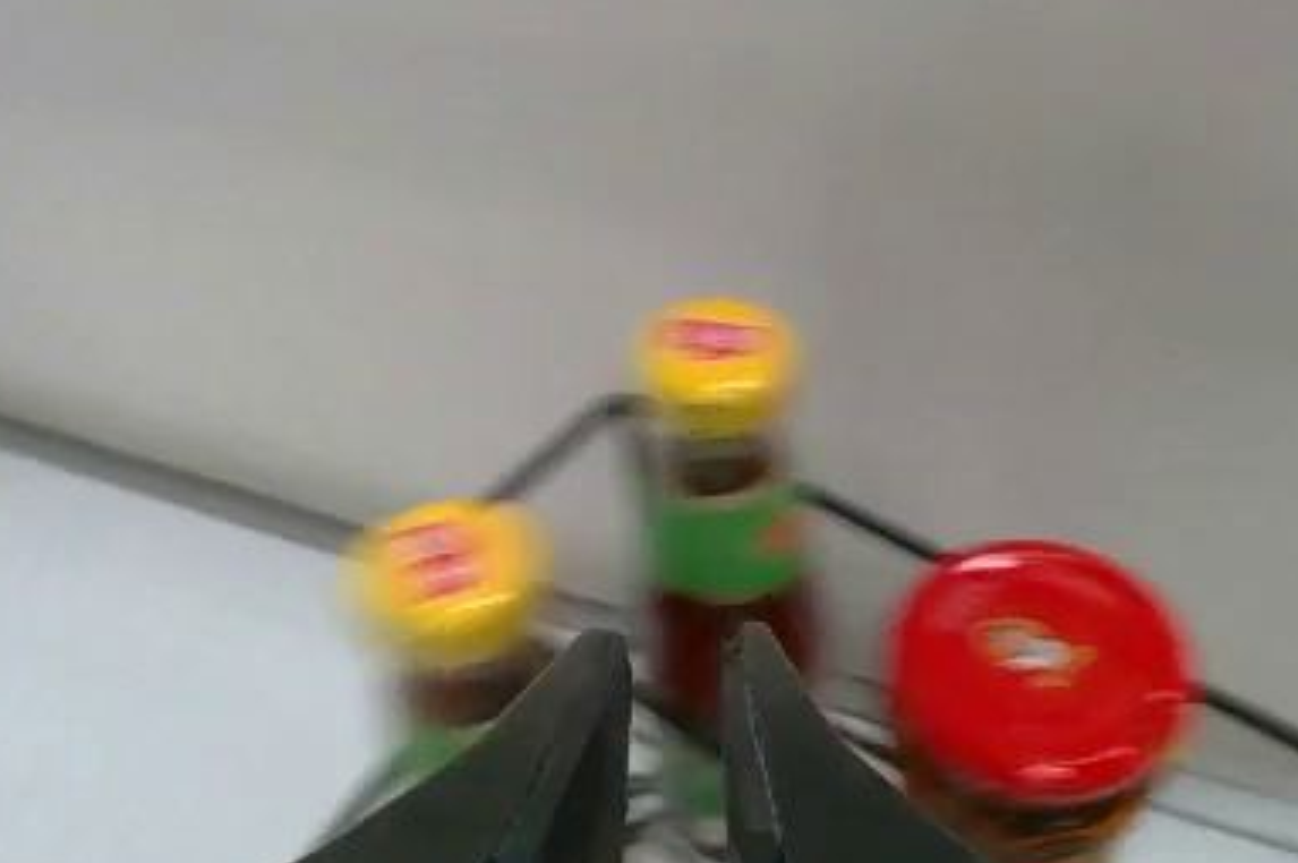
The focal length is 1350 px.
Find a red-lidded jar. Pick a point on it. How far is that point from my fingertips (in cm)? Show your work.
Where the fingertips would meet: at (676, 656), depth: about 14.9 cm
Red-lidded jar: at (1044, 677), depth: about 28.1 cm
Forward = object depth - fingertip depth = 28.1 - 14.9 = 13.2 cm
Right of the fingertips: about 7.2 cm
Down from the fingertips: about 2.2 cm
Total distance = sqrt(forward^2 + right^2 + down^2) = sqrt(13.2^2 + 7.2^2 + 2.2^2) = 15.2 cm
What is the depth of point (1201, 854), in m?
0.559
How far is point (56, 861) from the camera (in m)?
0.567
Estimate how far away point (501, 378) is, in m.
0.584
